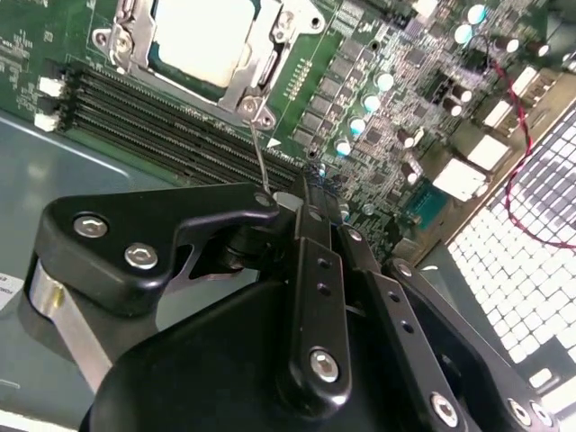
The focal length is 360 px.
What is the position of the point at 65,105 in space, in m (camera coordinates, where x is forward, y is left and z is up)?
(0.187, 0.117, 0.058)

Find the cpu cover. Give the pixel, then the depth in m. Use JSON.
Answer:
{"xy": [256, 67], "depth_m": 0.181}

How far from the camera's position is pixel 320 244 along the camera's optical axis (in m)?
0.10

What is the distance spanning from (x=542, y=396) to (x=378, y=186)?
0.428ft

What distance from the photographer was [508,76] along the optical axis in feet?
0.58

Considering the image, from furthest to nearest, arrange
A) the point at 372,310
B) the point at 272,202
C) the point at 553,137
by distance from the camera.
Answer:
1. the point at 553,137
2. the point at 272,202
3. the point at 372,310

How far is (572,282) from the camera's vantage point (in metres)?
0.13

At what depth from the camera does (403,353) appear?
0.239 feet

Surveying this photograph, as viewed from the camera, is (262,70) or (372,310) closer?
(372,310)

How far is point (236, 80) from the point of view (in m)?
0.18

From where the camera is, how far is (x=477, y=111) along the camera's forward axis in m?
0.19

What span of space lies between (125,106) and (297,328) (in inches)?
6.99

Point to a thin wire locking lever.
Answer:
[259, 153]

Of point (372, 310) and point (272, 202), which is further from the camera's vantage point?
point (272, 202)

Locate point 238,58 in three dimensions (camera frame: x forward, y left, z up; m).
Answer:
(0.178, 0.024, 0.078)

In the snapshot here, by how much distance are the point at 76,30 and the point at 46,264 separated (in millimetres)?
162

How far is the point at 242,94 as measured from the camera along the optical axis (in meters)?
0.19

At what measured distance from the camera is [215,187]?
0.347ft

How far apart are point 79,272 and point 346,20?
0.543 ft
